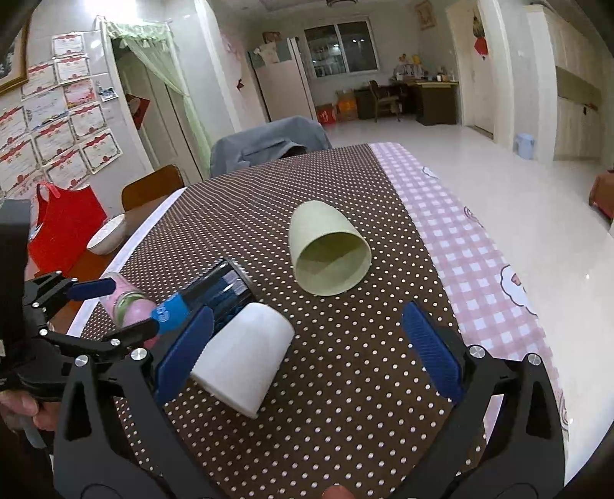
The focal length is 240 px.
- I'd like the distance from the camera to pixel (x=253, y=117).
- Pixel (x=253, y=117) sits about 103.2 inches away.
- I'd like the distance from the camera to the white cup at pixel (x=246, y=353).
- The white cup at pixel (x=246, y=353) sits about 6.1 inches away.
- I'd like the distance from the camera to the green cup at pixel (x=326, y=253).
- The green cup at pixel (x=326, y=253) sits about 10.9 inches away.
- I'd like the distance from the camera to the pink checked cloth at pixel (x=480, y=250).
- The pink checked cloth at pixel (x=480, y=250) sits about 9.3 inches away.
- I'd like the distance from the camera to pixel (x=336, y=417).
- Pixel (x=336, y=417) sits about 5.7 inches away.
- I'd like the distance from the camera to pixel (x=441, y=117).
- Pixel (x=441, y=117) sits about 116.1 inches away.
